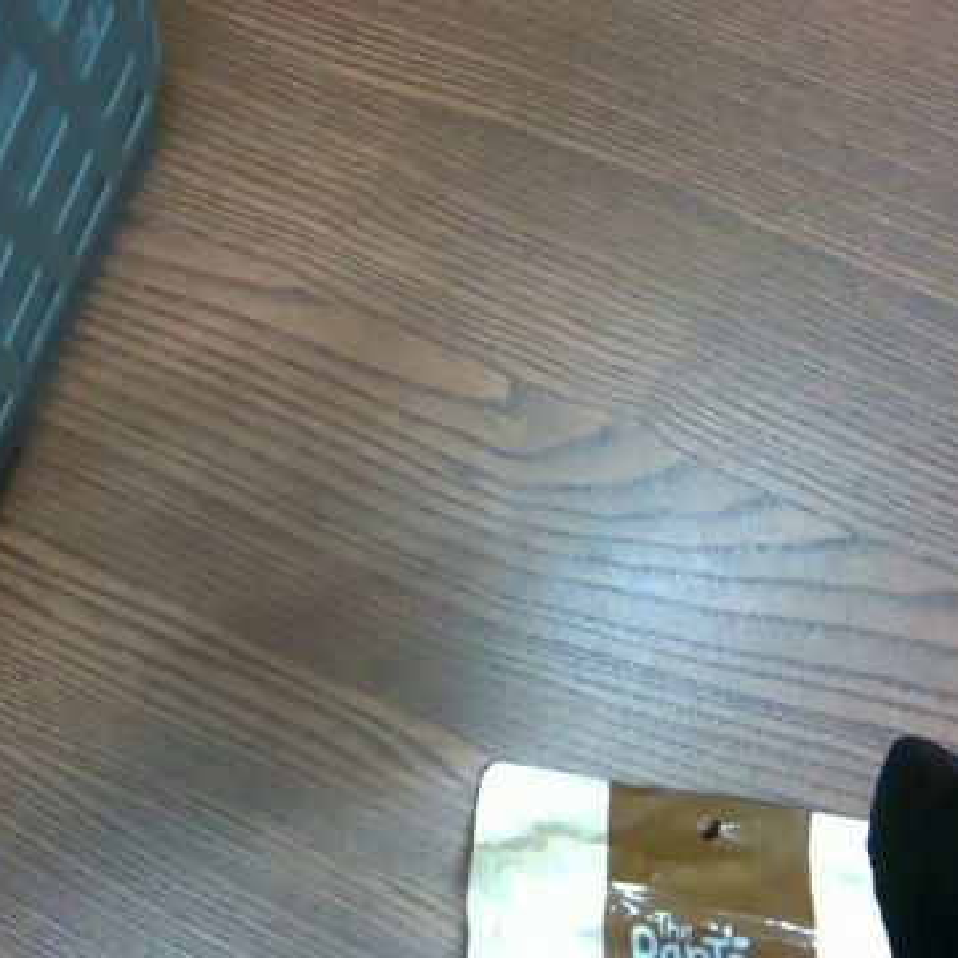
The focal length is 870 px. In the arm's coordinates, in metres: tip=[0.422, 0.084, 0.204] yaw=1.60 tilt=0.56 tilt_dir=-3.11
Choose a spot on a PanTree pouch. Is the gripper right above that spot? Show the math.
PanTree pouch: at (621, 868)
Going straight down, the gripper lands at: (401, 639)
Error right in the image: about 0.072 m
Error up in the image: about -0.072 m
Image right, in the arm's axes = (cos(yaw), sin(yaw)) = (cos(1.60), sin(1.60)) = (-0.029, 1.000)
Image up, in the arm's axes = (-sin(yaw), cos(yaw)) = (-1.000, -0.029)
Move = error right * image right + error up * image up = 0.072 * (-0.029, 1.000) + (-0.072) * (-1.000, -0.029) = (0.070, 0.074) m
Target = tip + move = (0.422, 0.084) + (0.070, 0.074) = (0.492, 0.158) m
Length of the move = sqrt(0.070^2 + 0.074^2) = 0.102 m
Lined up (within 0.02 m)? 0.102 >= 0.02, so no
